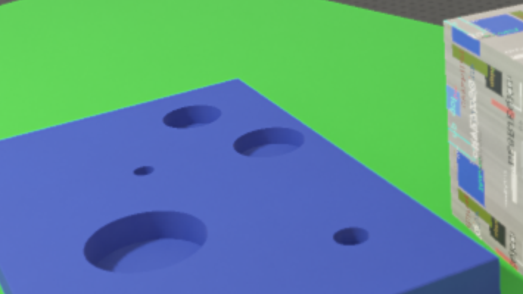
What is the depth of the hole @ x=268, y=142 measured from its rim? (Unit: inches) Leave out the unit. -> 0.3
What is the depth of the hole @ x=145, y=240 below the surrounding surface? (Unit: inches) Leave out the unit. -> 0.5
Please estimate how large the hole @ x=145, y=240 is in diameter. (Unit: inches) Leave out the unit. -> 1.7
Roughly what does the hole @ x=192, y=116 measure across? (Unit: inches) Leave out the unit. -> 1.0
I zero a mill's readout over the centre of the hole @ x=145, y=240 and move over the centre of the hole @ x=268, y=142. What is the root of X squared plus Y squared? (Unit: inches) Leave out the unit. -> 3.3
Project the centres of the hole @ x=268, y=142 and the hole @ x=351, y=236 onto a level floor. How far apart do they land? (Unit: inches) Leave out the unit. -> 3.5
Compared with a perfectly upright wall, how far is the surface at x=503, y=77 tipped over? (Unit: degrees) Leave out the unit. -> 0
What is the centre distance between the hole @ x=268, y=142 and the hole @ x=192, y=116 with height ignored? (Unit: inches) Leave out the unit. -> 1.9
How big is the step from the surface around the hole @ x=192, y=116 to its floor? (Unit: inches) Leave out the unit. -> 0.4
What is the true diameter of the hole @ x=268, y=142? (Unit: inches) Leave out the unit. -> 1.2
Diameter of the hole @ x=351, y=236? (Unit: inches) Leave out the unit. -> 0.5
